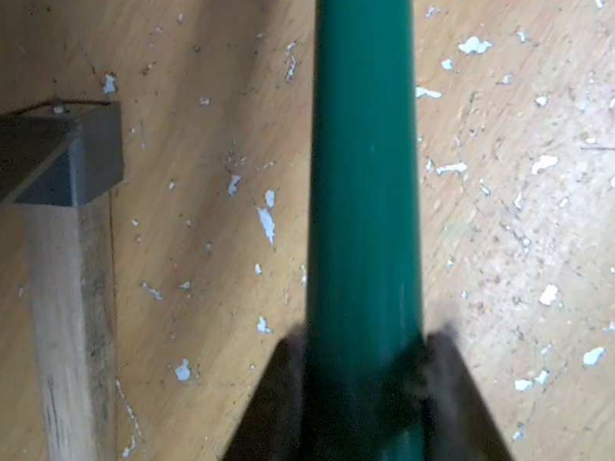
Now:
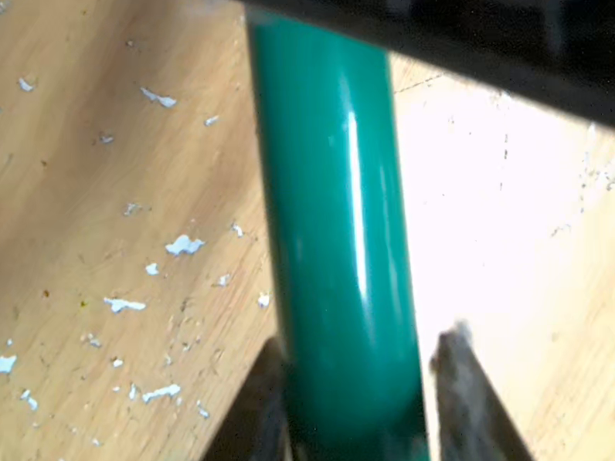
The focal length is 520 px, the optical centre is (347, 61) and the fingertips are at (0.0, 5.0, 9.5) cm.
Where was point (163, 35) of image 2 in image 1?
out of view
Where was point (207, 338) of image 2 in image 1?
[490, 128]
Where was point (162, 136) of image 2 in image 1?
out of view
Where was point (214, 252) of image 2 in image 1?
[499, 54]
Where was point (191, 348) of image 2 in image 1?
[477, 135]
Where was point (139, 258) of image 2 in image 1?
[436, 54]
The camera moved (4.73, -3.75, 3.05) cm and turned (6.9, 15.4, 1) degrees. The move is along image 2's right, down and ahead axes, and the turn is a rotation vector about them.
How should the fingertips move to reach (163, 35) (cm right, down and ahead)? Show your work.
In image 1: out of view, so can't triangulate
Depth by eye ≈ 16.5 cm
Right of the camera = (x - centre x) · depth / focal length = (163 - 347) · 16.5 / 520 = -5.8 cm
Down from the camera = (y - centre y) · depth / focal length = (35 - 61) · 16.5 / 520 = -0.8 cm
Offset = (right, down, depth) - fingertips = (-5.8, -0.8, 16.5) - (0.0, 5.0, 9.5) = (-5.8, -5.8, 7.0) cm
If I closed now, would that point be between the fingertips? no
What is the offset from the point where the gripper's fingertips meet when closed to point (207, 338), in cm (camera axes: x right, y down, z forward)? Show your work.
In image 1: (490, 128)
Lens distortion: small, but non-square pixels can throw off triangulation
Depth by eye ≈ 16.9 cm
Right of the camera ≈ -4.6 cm
Down from the camera ≈ 8.4 cm
Offset = (right, down, depth) - fingertips = (-4.6, 8.4, 16.9) - (0.0, 5.0, 9.5) = (-4.6, 3.4, 7.4) cm
If I closed now, would that point be between the fingertips? no
